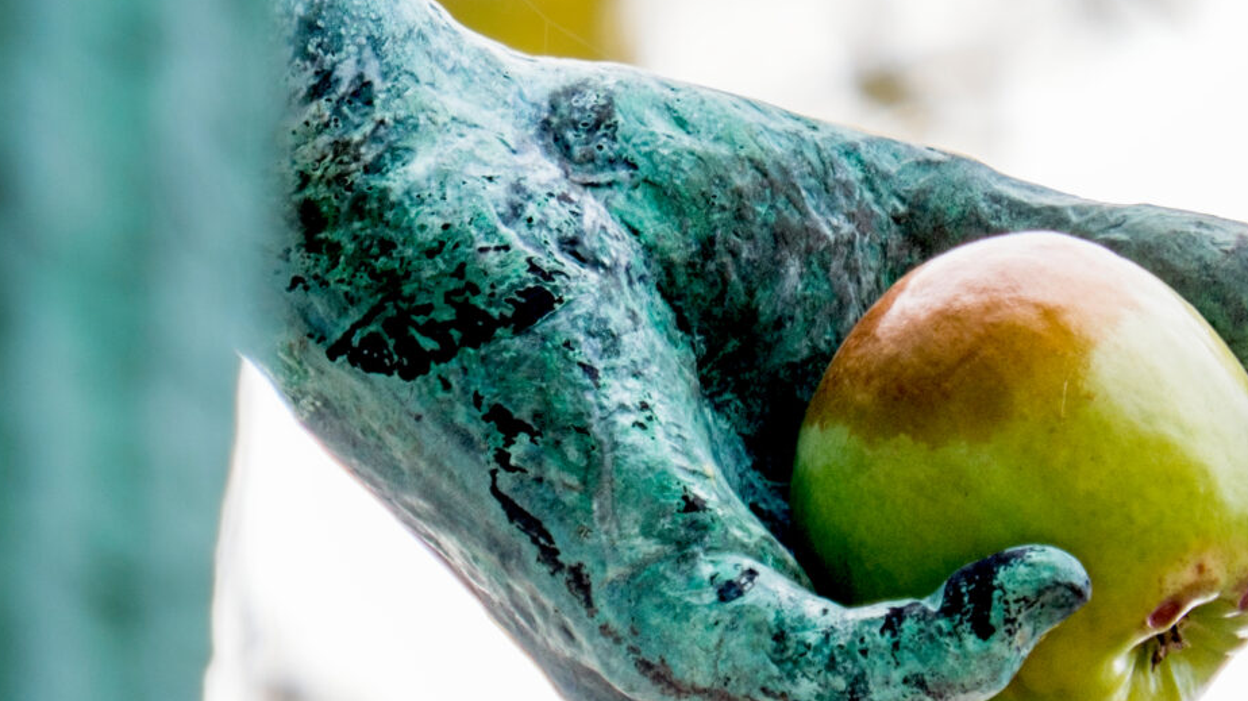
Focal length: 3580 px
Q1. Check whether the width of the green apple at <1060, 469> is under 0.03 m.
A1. no

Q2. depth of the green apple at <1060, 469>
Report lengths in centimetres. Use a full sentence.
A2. Along the camera's viewing axis, the green apple at <1060, 469> is 48 cm out.

